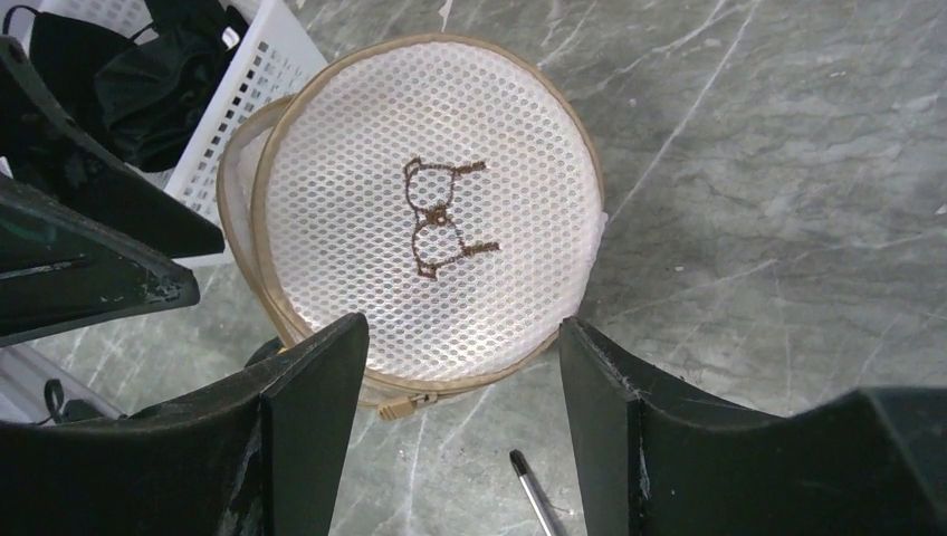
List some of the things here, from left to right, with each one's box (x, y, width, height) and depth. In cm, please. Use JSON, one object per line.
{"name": "white plastic basket", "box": [40, 0, 286, 267], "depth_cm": 33.6}
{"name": "black cloth", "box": [94, 0, 154, 172], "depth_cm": 45.9}
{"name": "black and silver pen", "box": [509, 450, 47, 86], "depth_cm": 28.7}

